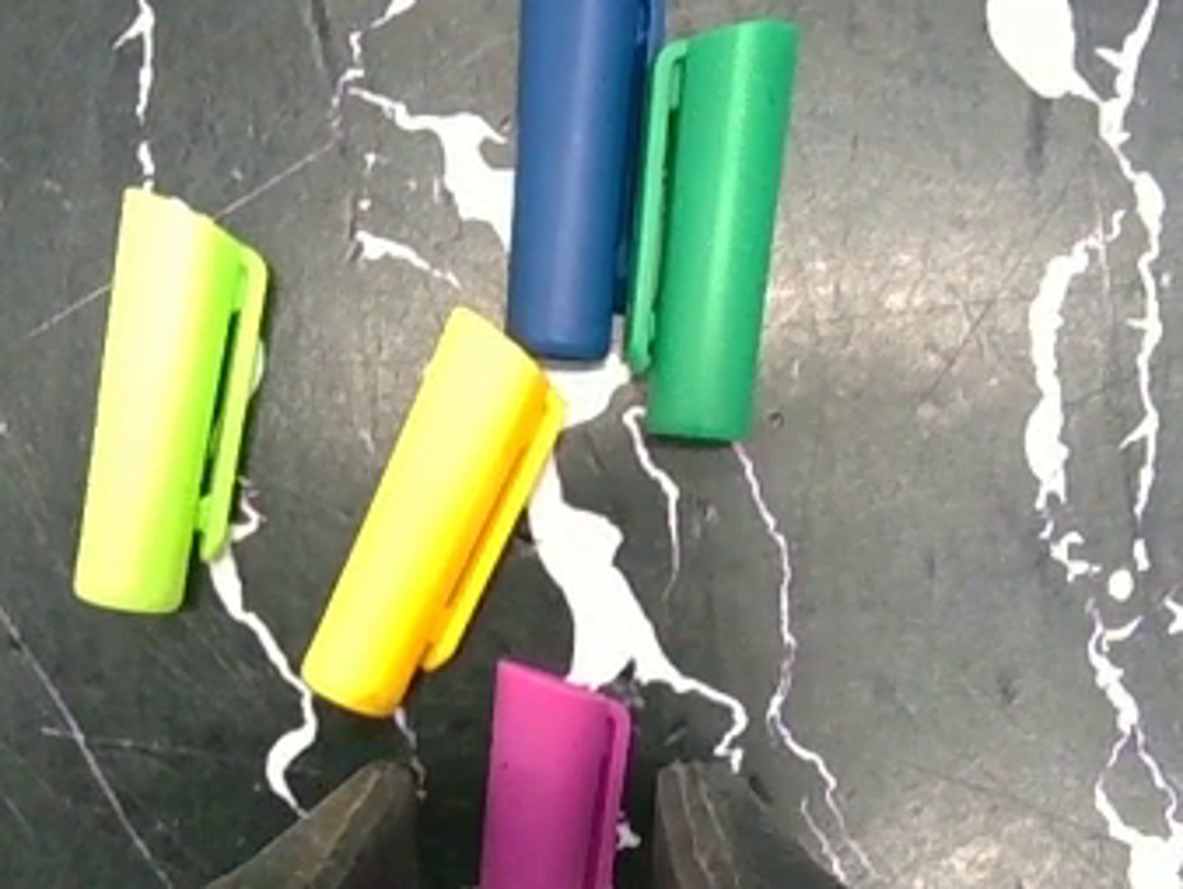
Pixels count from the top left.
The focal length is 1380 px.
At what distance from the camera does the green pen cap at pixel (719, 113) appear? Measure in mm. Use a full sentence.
The green pen cap at pixel (719, 113) lies at roughly 134 millimetres from the camera.

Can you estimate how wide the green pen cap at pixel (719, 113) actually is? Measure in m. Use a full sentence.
The true width of the green pen cap at pixel (719, 113) is 0.013 metres.

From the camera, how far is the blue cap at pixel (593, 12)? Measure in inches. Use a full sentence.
In this image, the depth of the blue cap at pixel (593, 12) is roughly 5.2 inches.

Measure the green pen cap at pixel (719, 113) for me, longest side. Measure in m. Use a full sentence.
The length of the green pen cap at pixel (719, 113) is about 0.039 metres.

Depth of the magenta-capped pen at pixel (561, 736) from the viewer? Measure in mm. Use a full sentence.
The distance between the lens and the magenta-capped pen at pixel (561, 736) is 144 millimetres.

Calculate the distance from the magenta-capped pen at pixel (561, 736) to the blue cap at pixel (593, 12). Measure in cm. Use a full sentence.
The actual distance between the magenta-capped pen at pixel (561, 736) and the blue cap at pixel (593, 12) is close to 7.2 centimetres.

